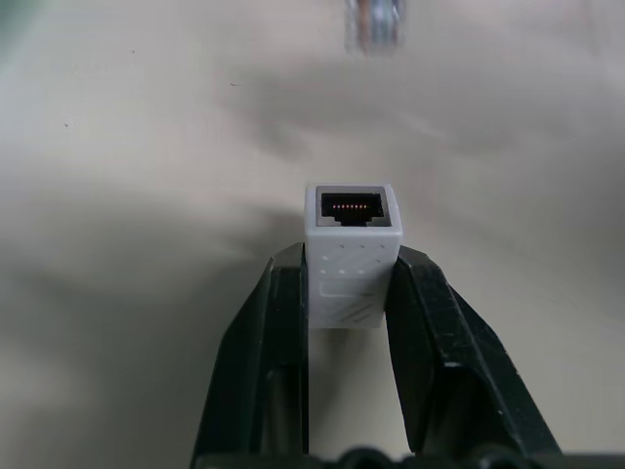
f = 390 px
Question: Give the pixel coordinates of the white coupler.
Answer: 352,235

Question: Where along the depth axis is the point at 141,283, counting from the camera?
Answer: It's about 9.9cm away.

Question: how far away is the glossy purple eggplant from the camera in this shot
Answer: No glossy purple eggplant in view, so I can't say.

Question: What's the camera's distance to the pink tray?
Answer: I don't see the pink tray anywhere in the frame.

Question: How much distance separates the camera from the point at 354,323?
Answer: Estimated at 9.7cm.

